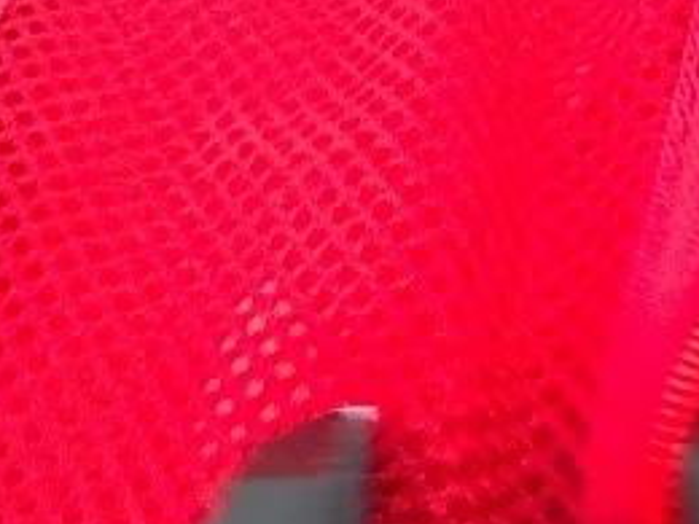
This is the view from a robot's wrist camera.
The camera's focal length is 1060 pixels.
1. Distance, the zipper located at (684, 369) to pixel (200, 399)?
Roughly 4.9cm in a straight line.
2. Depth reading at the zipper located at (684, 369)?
That's 9.8cm.
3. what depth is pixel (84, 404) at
Maybe 11.5cm.
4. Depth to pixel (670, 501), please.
I'd say 8.9cm.
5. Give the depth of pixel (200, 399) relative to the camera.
Looks like 11.1cm.
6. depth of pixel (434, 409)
10.1cm, roughly.
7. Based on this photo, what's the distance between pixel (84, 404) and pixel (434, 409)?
They're about 3.9cm apart.
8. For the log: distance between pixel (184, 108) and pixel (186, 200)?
roughly 1.5cm
